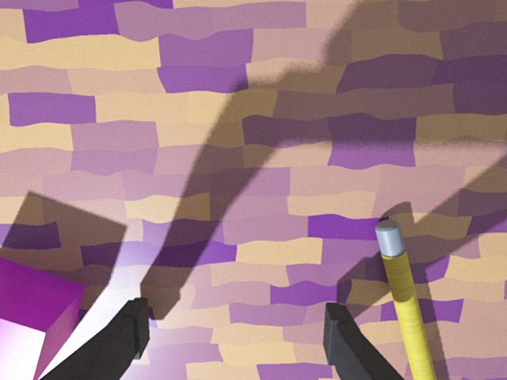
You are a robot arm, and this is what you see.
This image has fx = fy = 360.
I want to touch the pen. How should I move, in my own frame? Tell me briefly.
You'd move 7.8 cm right, 1.4 cm up and 0.2 cm back.

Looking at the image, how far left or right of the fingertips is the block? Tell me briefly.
8.0 cm left, more or less.

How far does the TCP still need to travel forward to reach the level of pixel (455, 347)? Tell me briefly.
It's 1.0 cm.

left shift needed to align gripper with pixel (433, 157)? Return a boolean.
False

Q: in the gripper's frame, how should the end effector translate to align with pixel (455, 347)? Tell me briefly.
11.2 cm right and 2.0 cm down, roughly.

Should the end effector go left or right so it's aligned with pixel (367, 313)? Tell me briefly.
Right, I think.

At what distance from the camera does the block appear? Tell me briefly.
The camera is 14.8 cm from the block.

